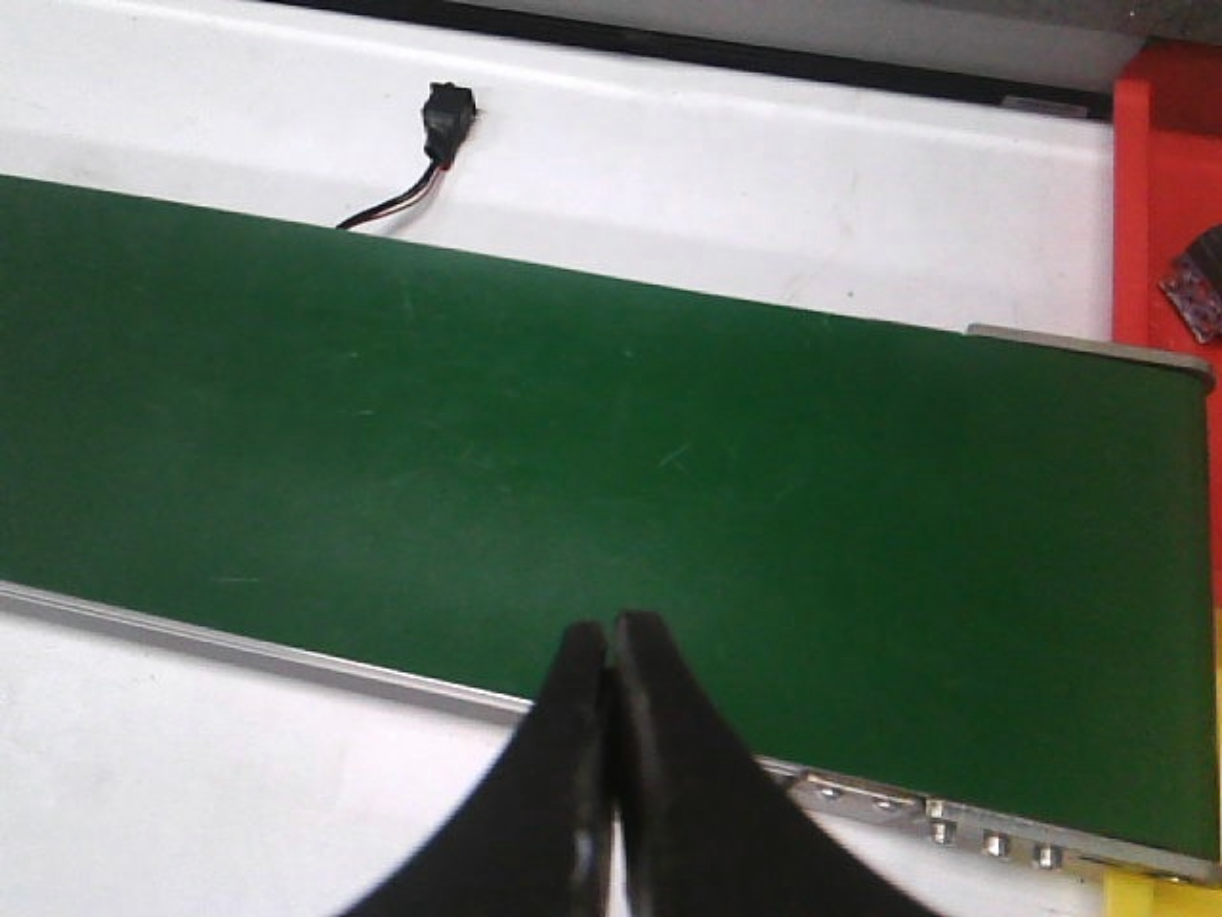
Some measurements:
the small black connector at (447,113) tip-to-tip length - 37 millimeters
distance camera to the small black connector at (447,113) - 440 millimeters
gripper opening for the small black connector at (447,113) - 22 millimeters
